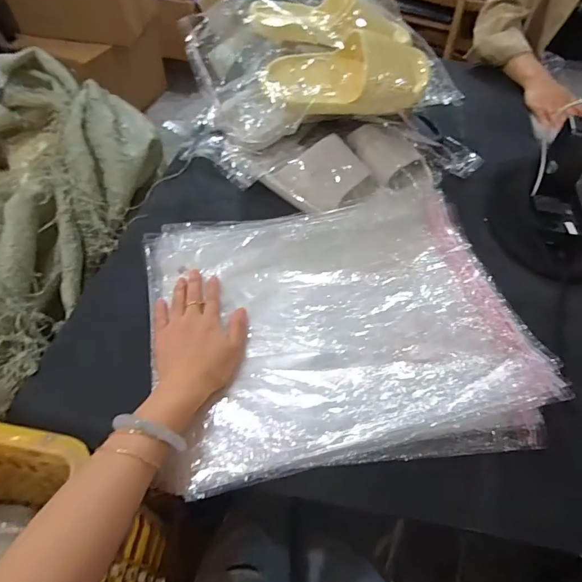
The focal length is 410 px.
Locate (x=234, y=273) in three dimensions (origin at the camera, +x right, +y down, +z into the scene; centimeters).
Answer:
(-6.9, -2.3, 52.2)

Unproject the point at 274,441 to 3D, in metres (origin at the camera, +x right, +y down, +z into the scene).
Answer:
(-0.014, 0.139, 0.379)

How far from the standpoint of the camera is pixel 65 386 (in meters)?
0.467

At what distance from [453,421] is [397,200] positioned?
0.310 meters

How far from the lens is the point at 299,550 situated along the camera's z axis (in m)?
0.664

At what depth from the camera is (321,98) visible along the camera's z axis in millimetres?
571

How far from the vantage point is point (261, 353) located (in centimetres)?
45.7

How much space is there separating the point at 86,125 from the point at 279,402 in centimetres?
52.5

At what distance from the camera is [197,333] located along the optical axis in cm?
44.2

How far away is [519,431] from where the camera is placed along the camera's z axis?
0.399 m

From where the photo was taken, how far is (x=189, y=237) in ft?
1.774

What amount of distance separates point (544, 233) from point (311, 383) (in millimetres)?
408

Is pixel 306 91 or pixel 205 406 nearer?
pixel 205 406

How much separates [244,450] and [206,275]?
226 millimetres

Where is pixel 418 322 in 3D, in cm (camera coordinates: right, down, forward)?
(15.0, 3.7, 46.7)

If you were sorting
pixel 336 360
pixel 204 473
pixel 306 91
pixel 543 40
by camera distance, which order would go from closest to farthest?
1. pixel 204 473
2. pixel 336 360
3. pixel 306 91
4. pixel 543 40

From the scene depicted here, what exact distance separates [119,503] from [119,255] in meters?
0.349

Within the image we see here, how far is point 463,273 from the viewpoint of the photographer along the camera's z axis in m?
0.500

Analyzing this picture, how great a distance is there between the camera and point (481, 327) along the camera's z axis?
1.470 feet

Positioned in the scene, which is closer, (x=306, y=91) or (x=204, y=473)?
(x=204, y=473)

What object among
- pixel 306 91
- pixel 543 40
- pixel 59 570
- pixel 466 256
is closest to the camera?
pixel 59 570

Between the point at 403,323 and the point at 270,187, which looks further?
the point at 270,187

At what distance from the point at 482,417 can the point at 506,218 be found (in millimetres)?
327
